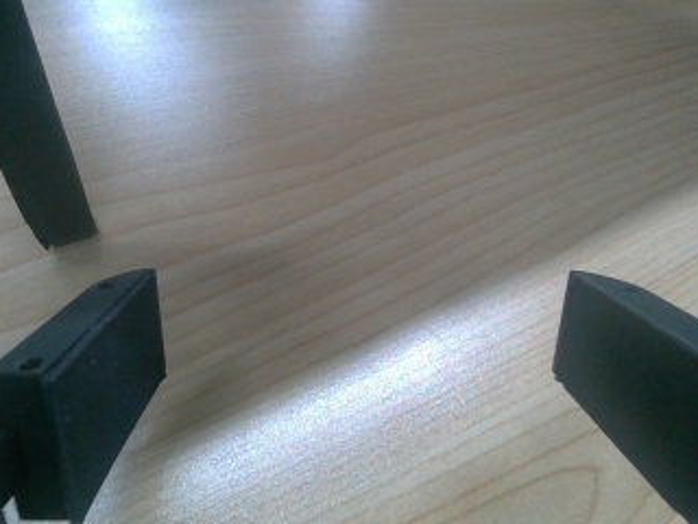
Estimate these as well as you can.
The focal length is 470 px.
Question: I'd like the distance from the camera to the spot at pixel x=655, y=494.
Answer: Roughly 11.6 centimetres from the viewpoint.

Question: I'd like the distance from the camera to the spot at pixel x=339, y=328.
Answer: Roughly 12.6 centimetres from the viewpoint.

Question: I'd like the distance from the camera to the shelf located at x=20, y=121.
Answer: Roughly 9.1 centimetres from the viewpoint.

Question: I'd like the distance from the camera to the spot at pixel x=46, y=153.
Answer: Roughly 10.0 centimetres from the viewpoint.

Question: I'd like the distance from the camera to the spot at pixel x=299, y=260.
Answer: Roughly 13.8 centimetres from the viewpoint.

